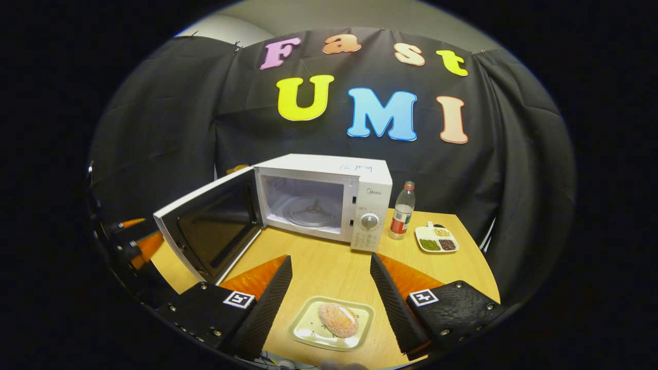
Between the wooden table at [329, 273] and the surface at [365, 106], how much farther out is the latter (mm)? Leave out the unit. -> 352
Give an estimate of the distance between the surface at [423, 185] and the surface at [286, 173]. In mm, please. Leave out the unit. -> 659
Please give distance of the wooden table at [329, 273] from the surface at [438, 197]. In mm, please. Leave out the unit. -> 687
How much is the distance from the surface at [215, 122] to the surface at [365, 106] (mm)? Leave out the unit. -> 928
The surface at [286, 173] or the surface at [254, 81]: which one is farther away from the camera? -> surface at [254, 81]
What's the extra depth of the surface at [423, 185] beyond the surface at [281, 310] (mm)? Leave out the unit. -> 493
